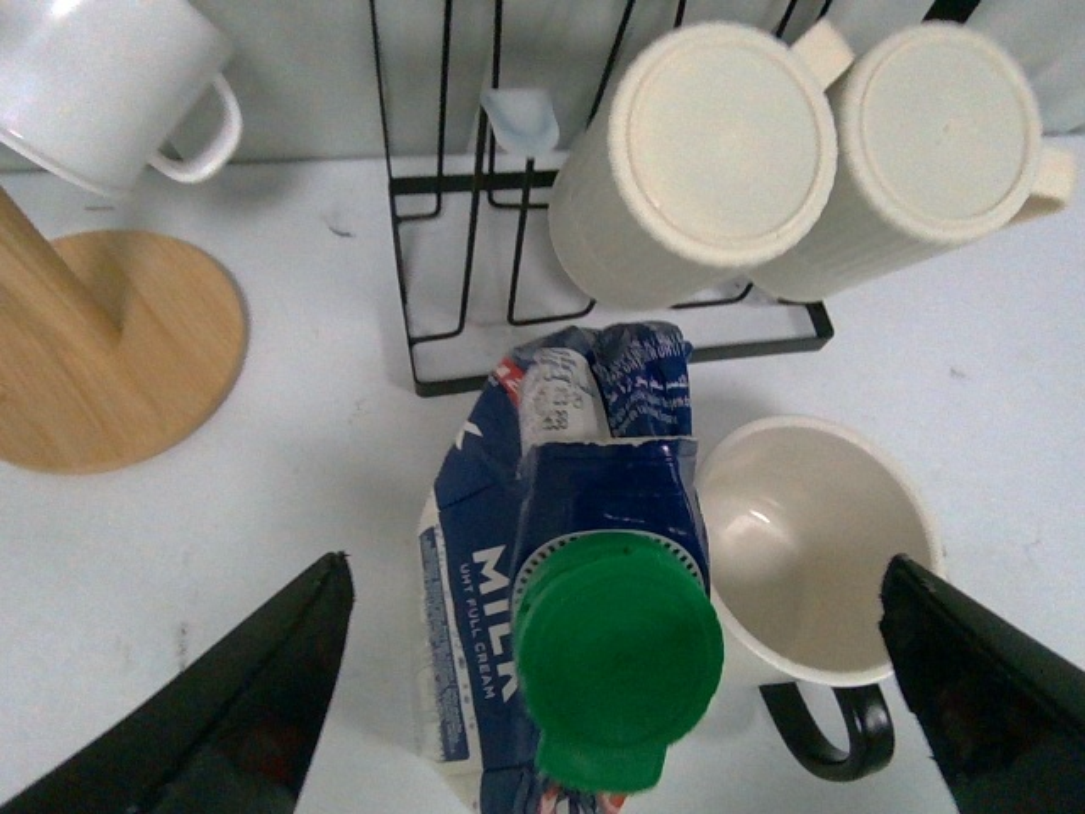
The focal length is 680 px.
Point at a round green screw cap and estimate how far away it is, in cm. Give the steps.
Location: (616, 631)
Edges: (516, 663), (721, 663)
Span in the image = 721 - 516 = 205 px
True span ~ 2.9 cm
Depth = focal length * true span / span in the image = 680 * 2.9 / 205 = 9.6 cm
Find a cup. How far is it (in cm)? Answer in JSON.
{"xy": [807, 509], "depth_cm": 29.6}
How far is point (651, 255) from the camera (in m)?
0.214
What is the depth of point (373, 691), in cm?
27.2
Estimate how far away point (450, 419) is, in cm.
32.5
